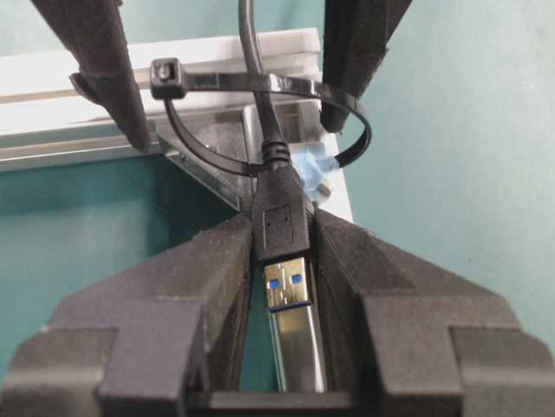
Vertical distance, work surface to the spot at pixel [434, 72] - 0.0 cm.
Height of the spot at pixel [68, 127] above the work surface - 3.0 cm.
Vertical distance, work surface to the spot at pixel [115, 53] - 8.8 cm.
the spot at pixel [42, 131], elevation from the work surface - 2.9 cm.
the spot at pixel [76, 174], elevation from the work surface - 0.0 cm.
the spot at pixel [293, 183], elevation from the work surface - 6.3 cm.
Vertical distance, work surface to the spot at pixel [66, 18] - 10.0 cm.
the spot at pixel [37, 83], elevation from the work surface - 3.1 cm.
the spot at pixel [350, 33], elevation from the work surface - 8.9 cm.
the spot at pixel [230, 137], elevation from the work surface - 2.6 cm.
